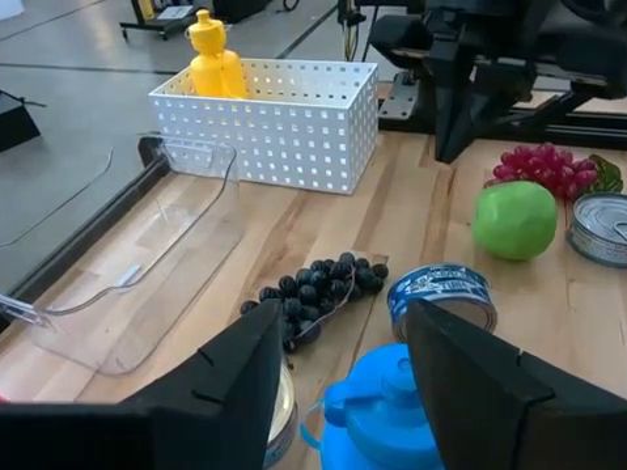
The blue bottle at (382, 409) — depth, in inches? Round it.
Roughly 7 in.
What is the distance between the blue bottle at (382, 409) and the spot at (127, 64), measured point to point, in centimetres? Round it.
That's roughly 442 cm.
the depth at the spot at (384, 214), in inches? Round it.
About 21 in from the camera.
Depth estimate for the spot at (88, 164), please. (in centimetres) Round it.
Roughly 254 cm.
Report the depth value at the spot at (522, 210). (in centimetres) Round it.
Roughly 40 cm from the viewpoint.
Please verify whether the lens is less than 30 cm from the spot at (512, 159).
No
